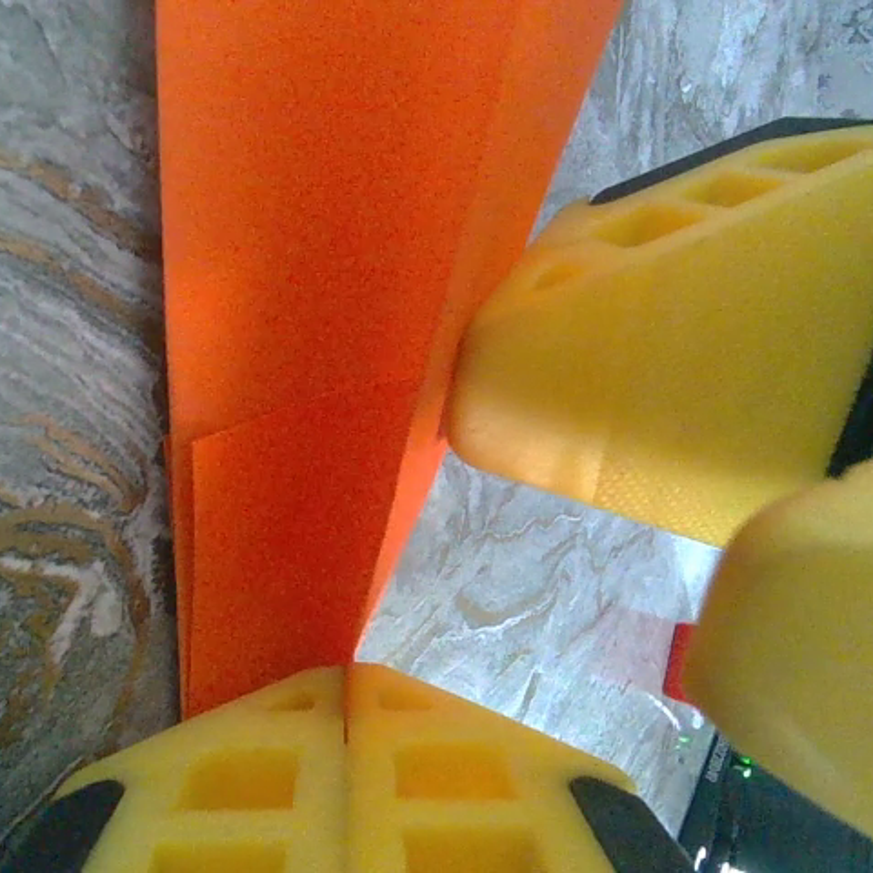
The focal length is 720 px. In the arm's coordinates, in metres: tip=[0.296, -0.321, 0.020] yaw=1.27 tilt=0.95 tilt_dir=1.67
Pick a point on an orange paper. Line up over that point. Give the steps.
Orange paper: pixel (361, 150)
Where the gripper would land: (301, 691)
Offset right in the picture ~ -0.005 m (as if seen from straight overhead; perspective puts the point's pixel right of the landing spot)
Offset up in the picture ~ 0.067 m
Picture right, in the arm's axes = (cos(yaw), sin(yaw)) = (cos(1.27), sin(1.27)) = (0.296, 0.955)
Picture up, in the arm's axes = (-sin(yaw), cos(yaw)) = (-0.955, 0.296)
Move = offset right * picture right + offset up * picture up = -0.005 * (0.296, 0.955) + 0.067 * (-0.955, 0.296) = (-0.065, 0.015) m
Target = tip + move = (0.296, -0.321) + (-0.065, 0.015) = (0.231, -0.306) m
Length of the move = sqrt((-0.065)**2 + 0.015**2) = 0.067 m
Already lined up (within 0.02 m)? 0.067 >= 0.02, so no
